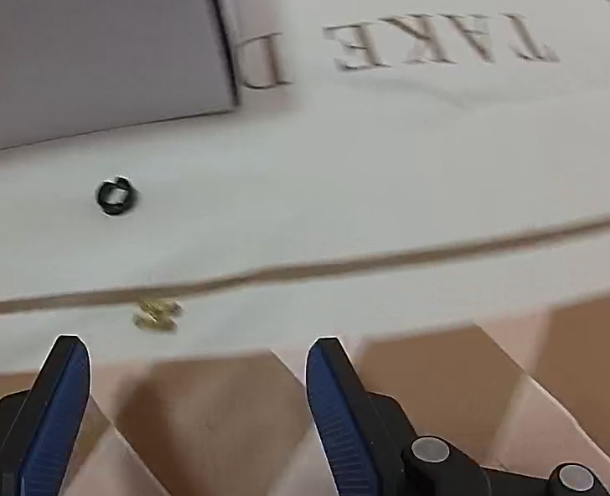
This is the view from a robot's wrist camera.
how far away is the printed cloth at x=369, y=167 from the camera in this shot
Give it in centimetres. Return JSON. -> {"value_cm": 17}
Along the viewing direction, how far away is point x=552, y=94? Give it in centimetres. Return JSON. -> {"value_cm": 18}
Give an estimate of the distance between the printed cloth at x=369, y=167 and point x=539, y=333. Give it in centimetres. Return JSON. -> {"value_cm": 8}
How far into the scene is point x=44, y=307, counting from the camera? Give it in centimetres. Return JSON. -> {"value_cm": 15}
